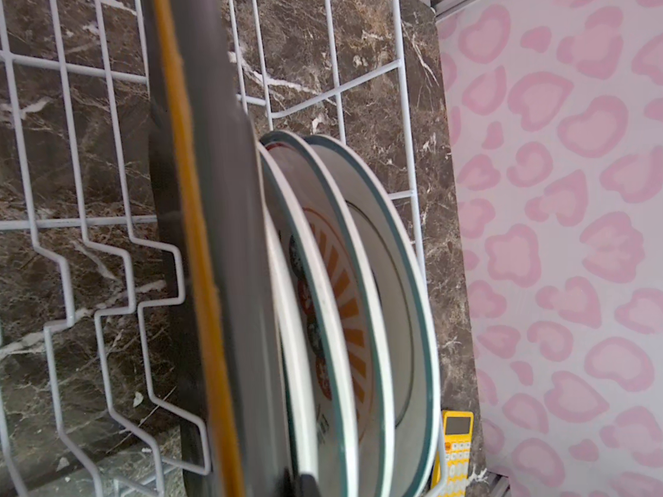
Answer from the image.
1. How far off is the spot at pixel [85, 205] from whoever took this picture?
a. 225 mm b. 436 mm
a.
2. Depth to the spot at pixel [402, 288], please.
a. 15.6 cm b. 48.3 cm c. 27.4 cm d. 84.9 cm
a.
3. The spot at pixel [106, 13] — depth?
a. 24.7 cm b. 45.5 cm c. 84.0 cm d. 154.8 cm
a.
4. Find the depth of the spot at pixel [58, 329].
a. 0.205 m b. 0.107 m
a.
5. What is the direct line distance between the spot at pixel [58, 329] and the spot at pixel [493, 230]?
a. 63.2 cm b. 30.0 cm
a.
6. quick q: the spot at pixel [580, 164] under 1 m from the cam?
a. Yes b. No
a.
